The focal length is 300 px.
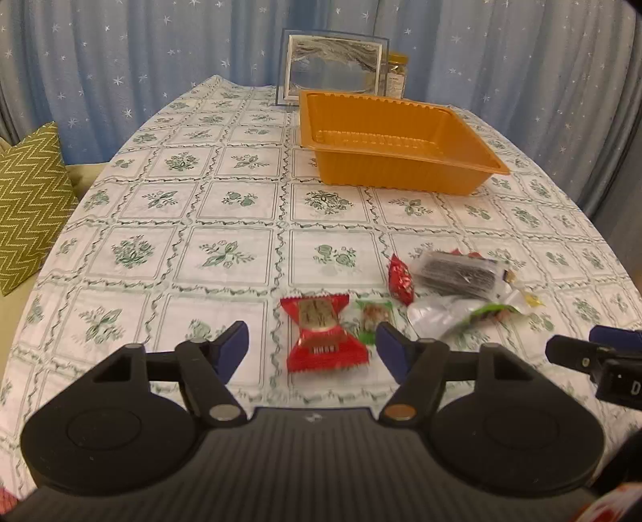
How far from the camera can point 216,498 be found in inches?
1.40

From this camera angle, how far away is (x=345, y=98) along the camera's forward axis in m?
0.435

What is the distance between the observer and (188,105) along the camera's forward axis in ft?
1.813

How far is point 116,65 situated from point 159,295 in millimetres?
815

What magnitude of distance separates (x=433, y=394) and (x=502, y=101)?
1.109m

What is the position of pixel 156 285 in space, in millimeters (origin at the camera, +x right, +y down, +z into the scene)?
(-135, 27, 234)

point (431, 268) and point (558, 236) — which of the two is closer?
point (431, 268)

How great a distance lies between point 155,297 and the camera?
0.737ft

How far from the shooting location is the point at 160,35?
1.908ft

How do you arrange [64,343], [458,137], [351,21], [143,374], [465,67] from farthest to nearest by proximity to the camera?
[465,67] → [351,21] → [458,137] → [64,343] → [143,374]

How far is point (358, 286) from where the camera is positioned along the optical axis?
9.95 inches

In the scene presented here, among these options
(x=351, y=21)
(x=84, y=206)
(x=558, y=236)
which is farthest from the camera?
(x=351, y=21)

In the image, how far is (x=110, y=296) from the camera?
218mm

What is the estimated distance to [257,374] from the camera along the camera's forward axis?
0.191 m

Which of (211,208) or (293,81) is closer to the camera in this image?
(211,208)

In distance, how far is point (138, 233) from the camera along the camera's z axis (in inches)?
10.89

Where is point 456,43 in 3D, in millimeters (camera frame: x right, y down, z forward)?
(411, -603, 628)

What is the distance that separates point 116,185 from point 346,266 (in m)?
0.320

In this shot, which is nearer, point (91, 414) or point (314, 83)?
point (91, 414)

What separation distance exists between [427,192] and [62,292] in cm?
44.1

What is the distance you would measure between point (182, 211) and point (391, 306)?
9.33 inches

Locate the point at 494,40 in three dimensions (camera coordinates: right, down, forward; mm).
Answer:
(583, -683, 637)

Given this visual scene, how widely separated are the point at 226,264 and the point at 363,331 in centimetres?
13.1
